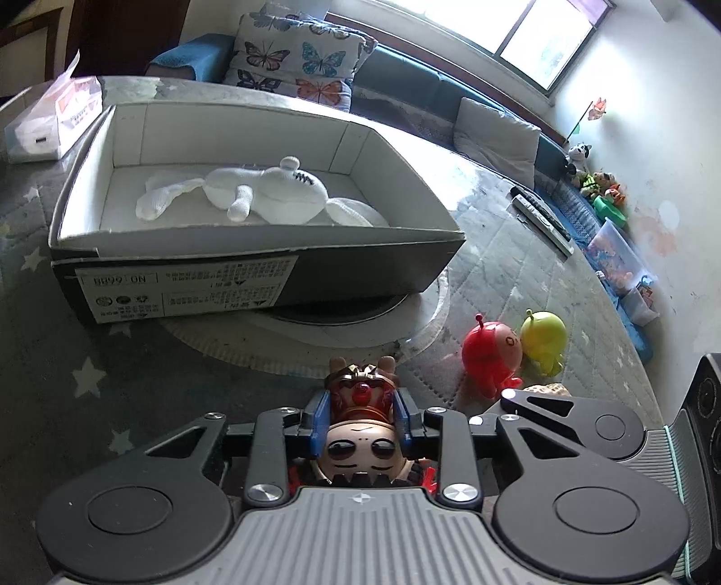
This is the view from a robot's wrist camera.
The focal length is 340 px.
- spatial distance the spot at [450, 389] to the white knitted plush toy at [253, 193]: 21.0 cm
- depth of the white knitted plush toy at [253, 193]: 22.8 cm
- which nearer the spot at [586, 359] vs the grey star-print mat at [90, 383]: The grey star-print mat at [90, 383]
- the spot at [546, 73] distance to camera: 202.0 cm
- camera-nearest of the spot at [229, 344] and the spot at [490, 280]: The spot at [229, 344]
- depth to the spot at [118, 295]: 14.0 cm
